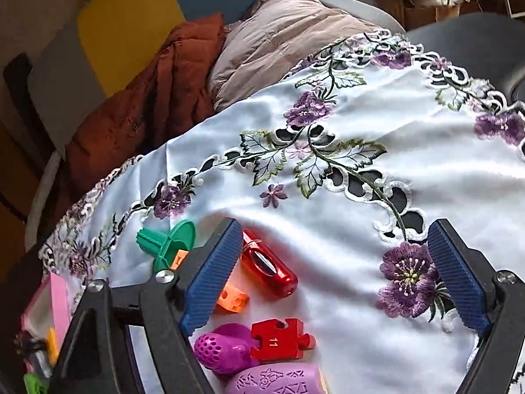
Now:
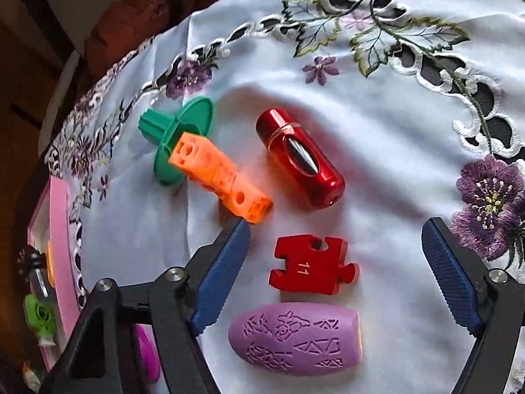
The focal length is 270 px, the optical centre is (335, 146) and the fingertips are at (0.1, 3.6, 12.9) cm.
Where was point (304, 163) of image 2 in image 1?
[267, 268]
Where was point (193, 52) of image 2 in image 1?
[173, 179]
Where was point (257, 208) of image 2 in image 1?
[237, 301]
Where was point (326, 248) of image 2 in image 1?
[287, 326]
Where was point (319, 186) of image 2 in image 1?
[278, 282]
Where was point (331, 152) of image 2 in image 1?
[286, 258]
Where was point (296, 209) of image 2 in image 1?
[265, 301]
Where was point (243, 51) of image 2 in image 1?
[213, 181]
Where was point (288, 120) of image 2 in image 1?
[252, 237]
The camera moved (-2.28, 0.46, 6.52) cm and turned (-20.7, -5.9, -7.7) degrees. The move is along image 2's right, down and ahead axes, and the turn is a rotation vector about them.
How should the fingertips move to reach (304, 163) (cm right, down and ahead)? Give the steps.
Match in image 1: (267, 268)
Lens distortion: too large to triangulate
Depth by eye ≈ 14.9 cm
Right of the camera = (x - centre x) · depth / focal length = (304 - 335) · 14.9 / 270 = -1.7 cm
Down from the camera = (y - centre y) · depth / focal length = (163 - 146) · 14.9 / 270 = 0.9 cm
Offset = (right, down, depth) - fingertips = (-1.7, 0.9, 14.9) - (0.1, 3.6, 12.9) = (-1.8, -2.7, 2.0) cm
Between the fingers? no
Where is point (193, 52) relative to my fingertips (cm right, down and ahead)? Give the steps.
Match in image 1: (173, 179)
Lens distortion: too large to triangulate
Depth by eye ≈ 24.8 cm
Right of the camera ≈ -15.1 cm
Down from the camera ≈ -10.1 cm
Offset = (right, down, depth) - fingertips = (-15.1, -10.1, 24.8) - (0.1, 3.6, 12.9) = (-15.2, -13.7, 11.9) cm
Between the fingers? no
